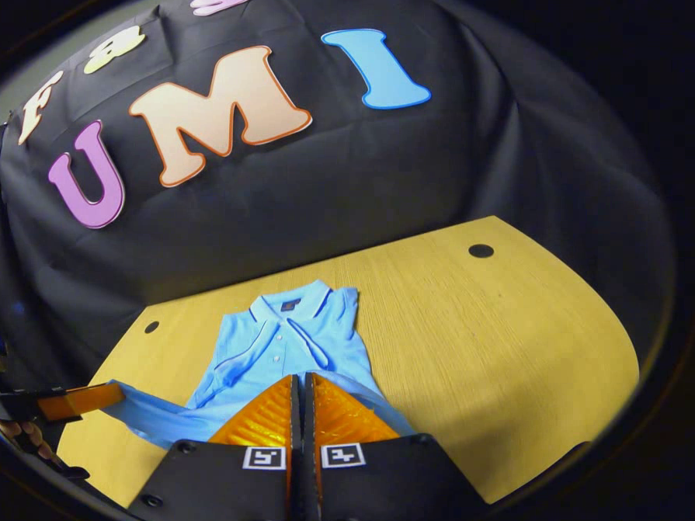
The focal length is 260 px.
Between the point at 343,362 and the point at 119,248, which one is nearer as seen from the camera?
the point at 343,362

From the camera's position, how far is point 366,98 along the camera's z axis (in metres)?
0.418

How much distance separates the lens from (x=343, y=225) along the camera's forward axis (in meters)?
0.565

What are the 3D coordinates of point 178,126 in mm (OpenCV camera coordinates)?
(-324, -325, 347)

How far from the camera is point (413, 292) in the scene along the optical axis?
1.413 feet

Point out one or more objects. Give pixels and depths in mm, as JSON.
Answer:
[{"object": "table", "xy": [502, 335], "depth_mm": 291}, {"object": "shirt", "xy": [285, 342], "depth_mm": 378}]

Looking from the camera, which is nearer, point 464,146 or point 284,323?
point 284,323

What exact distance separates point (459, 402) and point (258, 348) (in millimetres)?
319

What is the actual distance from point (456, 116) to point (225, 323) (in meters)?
0.756

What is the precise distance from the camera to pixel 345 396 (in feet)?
0.361

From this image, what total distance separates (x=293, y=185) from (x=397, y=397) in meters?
0.467

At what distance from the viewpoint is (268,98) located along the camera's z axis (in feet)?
1.246

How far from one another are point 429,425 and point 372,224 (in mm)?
475

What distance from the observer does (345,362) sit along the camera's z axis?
12.36 inches

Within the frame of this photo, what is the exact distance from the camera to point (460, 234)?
1.838 feet

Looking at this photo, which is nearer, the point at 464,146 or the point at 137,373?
the point at 137,373

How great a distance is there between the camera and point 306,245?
22.68 inches

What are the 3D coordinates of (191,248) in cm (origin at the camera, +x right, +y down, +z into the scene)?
(-37.5, -3.6, 51.7)
